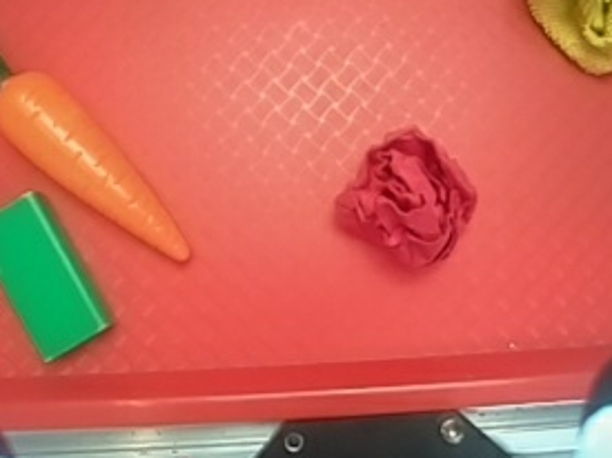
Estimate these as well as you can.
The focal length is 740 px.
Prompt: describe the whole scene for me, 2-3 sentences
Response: A red surface with a textured crosshatch pattern and a raised rim fills most of the view. An orange carrot and a green rectangular block are on the left, a crumpled dark pink or red piece of material is right of center, and part of a yellowish crumpled item shows in the top right corner. Along the bottom edge there's a metal rail and a black part with screws.

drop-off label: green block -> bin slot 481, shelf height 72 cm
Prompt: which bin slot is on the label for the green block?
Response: The label says bin slot 481.

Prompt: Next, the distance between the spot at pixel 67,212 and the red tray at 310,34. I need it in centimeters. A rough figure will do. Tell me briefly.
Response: It's about 12 centimetres.

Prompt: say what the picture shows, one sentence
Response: A close view of a red tray holding a carrot, a green block and a couple of crumpled fabric-like items.

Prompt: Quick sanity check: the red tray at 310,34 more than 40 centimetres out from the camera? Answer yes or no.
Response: no

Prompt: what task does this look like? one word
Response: Sorting

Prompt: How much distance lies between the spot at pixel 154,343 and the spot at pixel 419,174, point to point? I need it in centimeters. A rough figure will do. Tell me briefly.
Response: Close to 12 centimetres.

